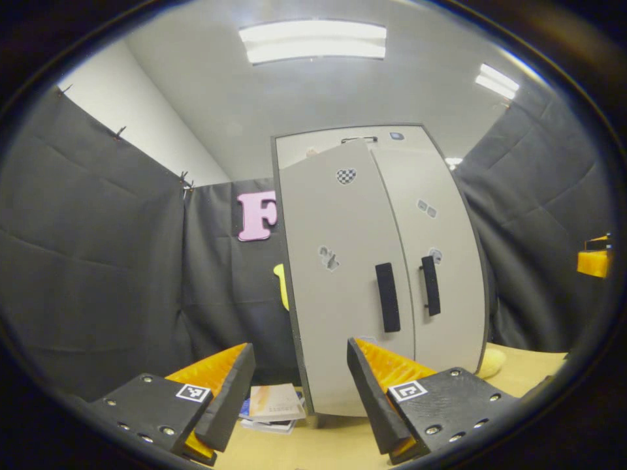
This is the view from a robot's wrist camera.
Distance to point [234, 143] exceeds distance to point [257, 102] by how much (centimeters)? Roughly is fine. Number only.
Answer:
58
Let me know the depth of point [235, 163]. Answer in centimeters. Roughly is fine. Number only.
Answer:
268
Estimate depth: point [298, 232]. Answer in centimeters. Roughly is fine. Number only.
Answer:
51
Estimate, in the real 3D scene, the distance from point [164, 240] to point [235, 163]. Answer in centimeters. Roughly is fine. Number only.
Answer:
216
Measure how far point [298, 232] and point [260, 258] are from each other. Answer in centimeters. Roughly is fine. Number only.
Answer:
60
